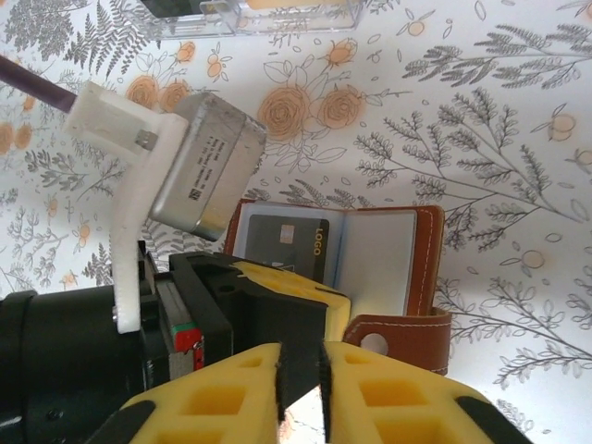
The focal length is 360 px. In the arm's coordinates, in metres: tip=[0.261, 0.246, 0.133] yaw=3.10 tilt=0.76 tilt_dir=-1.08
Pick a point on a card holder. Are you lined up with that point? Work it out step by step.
Card holder: at (413, 337)
Spot straight below the gripper: (364, 336)
Offset right in the picture: about 0.018 m
Offset up in the picture: about -0.001 m
Picture right, in the arm's axes = (cos(yaw), sin(yaw)) = (cos(3.10), sin(3.10)) = (-0.999, 0.042)
Picture up, in the arm's axes = (-sin(yaw), cos(yaw)) = (-0.042, -0.999)
Move = offset right * picture right + offset up * picture up = 0.018 * (-0.999, 0.042) + (-0.001) * (-0.042, -0.999) = (-0.018, 0.002) m
Goal = tip + move = (0.261, 0.246) + (-0.018, 0.002) = (0.243, 0.248) m
Length of the move = sqrt((-0.018)^2 + 0.002^2) = 0.018 m
Lined up (within 0.02 m)? 0.018 < 0.02, so yes
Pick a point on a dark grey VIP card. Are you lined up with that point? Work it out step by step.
Dark grey VIP card: at (284, 242)
Spot straight below the gripper: (364, 336)
Offset right in the picture: about -0.059 m
Offset up in the picture: about 0.047 m
Picture right, in the arm's axes = (cos(yaw), sin(yaw)) = (cos(3.10), sin(3.10)) = (-0.999, 0.042)
Picture up, in the arm's axes = (-sin(yaw), cos(yaw)) = (-0.042, -0.999)
Move = offset right * picture right + offset up * picture up = -0.059 * (-0.999, 0.042) + 0.047 * (-0.042, -0.999) = (0.057, -0.049) m
Goal = tip + move = (0.261, 0.246) + (0.057, -0.049) = (0.318, 0.197) m
Length of the move = sqrt(0.057^2 + (-0.049)^2) = 0.075 m
Lined up (within 0.02 m)? 0.075 >= 0.02, so no
